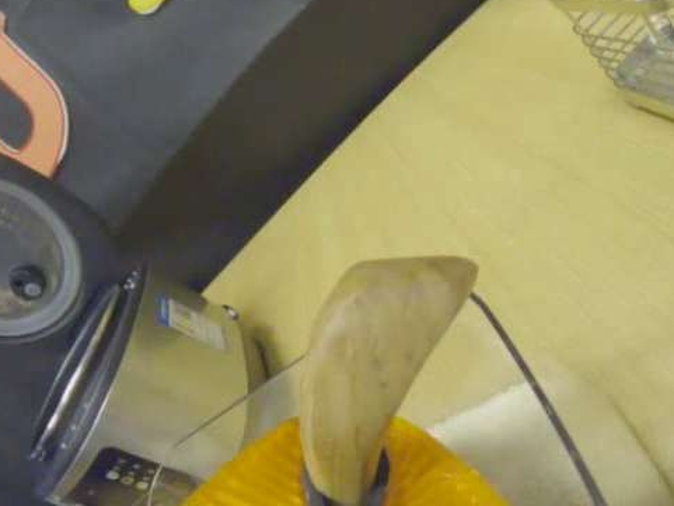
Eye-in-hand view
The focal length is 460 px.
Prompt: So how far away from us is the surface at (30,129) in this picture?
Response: Estimated at 610 mm.

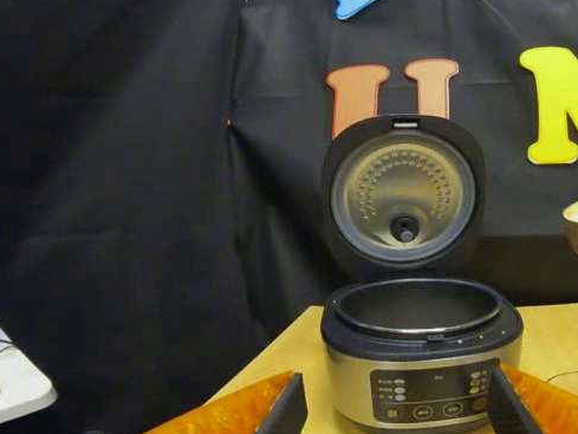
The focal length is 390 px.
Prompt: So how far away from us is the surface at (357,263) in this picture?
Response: Estimated at 483 mm.

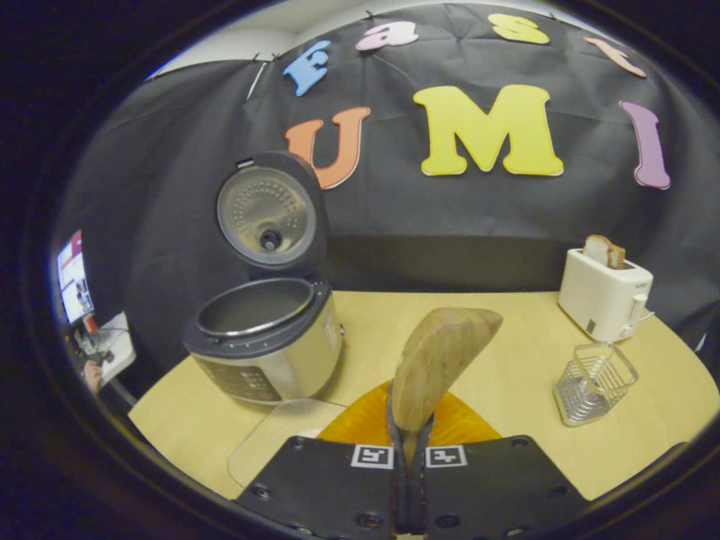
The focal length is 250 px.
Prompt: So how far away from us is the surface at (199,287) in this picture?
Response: Estimated at 856 mm.

